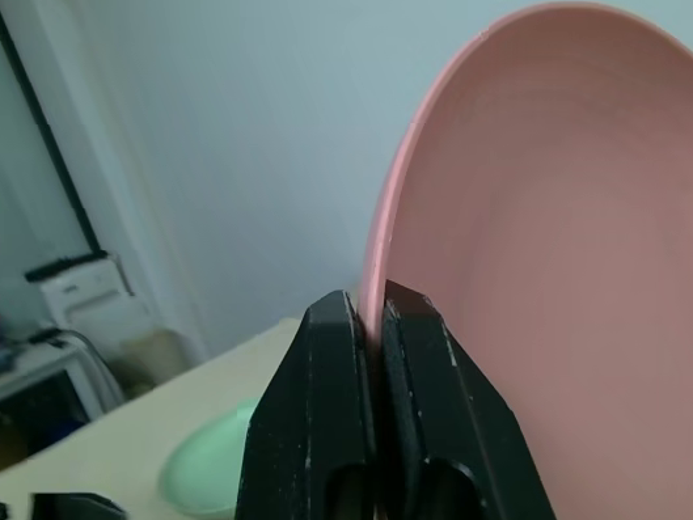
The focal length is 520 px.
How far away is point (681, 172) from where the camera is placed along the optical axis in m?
0.171

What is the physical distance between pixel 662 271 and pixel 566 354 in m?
0.053

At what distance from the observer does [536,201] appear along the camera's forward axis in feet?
0.471

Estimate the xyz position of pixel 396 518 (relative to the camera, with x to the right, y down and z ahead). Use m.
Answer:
(0.007, 0.034, 0.067)

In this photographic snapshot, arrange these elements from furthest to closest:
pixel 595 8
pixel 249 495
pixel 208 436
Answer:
1. pixel 208 436
2. pixel 595 8
3. pixel 249 495

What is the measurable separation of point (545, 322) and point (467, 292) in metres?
0.029

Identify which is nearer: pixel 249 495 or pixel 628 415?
pixel 249 495

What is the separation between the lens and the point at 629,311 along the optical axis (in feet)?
0.511

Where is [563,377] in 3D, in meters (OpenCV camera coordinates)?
(0.056, 0.031, 0.136)

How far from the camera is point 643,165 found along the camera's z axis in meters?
0.167

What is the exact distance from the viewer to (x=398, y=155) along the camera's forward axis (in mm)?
93

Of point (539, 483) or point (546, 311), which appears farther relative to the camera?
point (546, 311)

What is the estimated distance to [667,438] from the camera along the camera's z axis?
0.489ft

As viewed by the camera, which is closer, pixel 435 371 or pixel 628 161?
pixel 435 371

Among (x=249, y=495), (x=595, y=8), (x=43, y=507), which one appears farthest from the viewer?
(x=43, y=507)

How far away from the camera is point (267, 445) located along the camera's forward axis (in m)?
0.061

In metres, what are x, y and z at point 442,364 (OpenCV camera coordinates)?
(0.013, 0.014, 0.069)

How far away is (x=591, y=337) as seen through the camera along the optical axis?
0.145m

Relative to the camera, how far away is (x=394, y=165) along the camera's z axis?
0.300 ft

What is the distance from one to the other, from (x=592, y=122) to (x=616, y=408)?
0.082 meters

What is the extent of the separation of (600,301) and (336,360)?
11.0cm

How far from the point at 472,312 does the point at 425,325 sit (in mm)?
52
